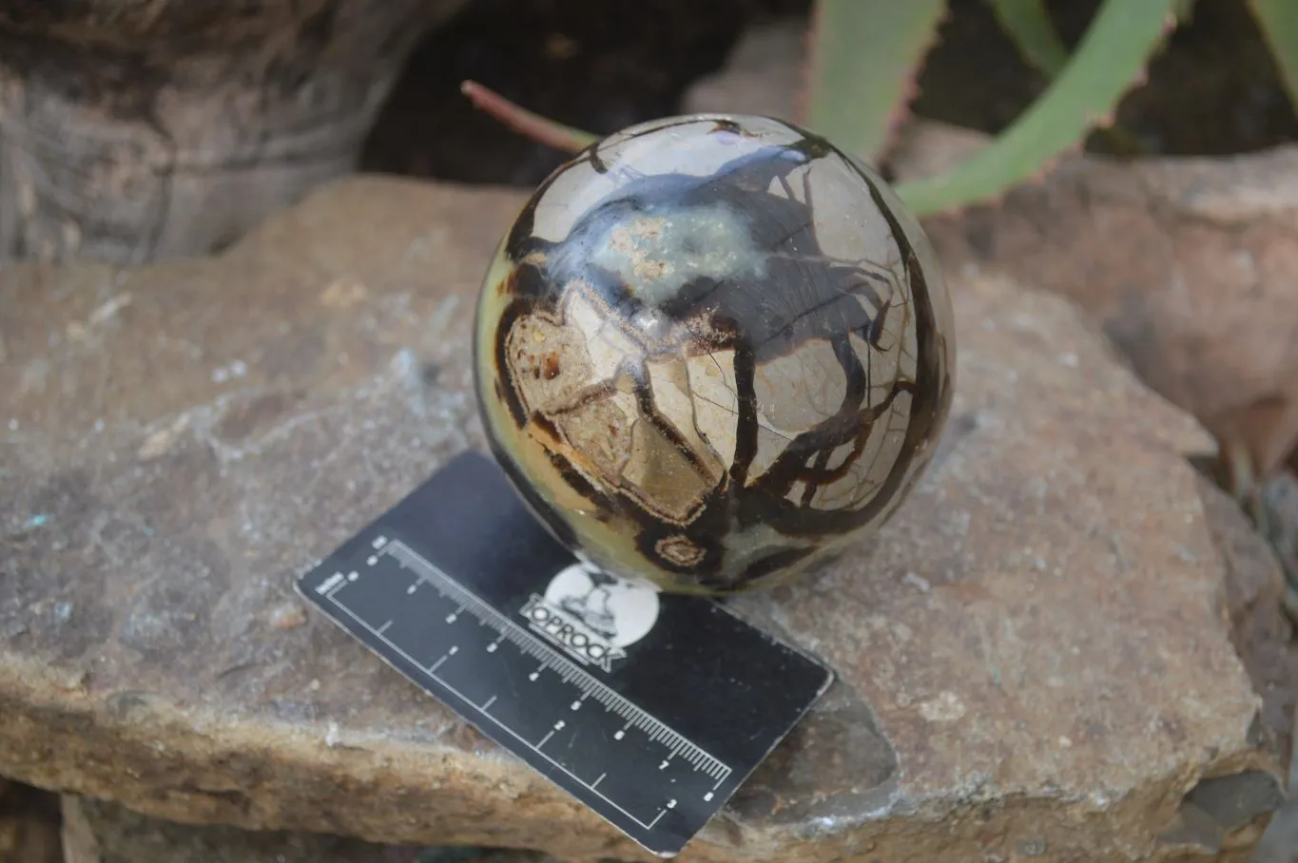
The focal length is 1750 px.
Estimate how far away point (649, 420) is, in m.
0.289
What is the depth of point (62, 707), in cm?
32.7
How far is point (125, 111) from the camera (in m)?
0.431
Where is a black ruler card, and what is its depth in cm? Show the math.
Pixel: (566, 656)
Edges: (352, 539), (761, 757)
Apparent size = √((761 - 352)² + (757 - 539)²) = 463 px
Actual size ≈ 8.7 cm
Distance = focal length · actual size / apparent size = 1750 · 8.7 / 463 = 32.9 cm
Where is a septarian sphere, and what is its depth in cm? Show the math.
Pixel: (711, 352)
Edges: (536, 511), (891, 192)
Apparent size = √((891 - 536)² + (511 - 192)²) = 477 px
Actual size ≈ 8.0 cm
Distance = focal length · actual size / apparent size = 1750 · 8.0 / 477 = 29.4 cm
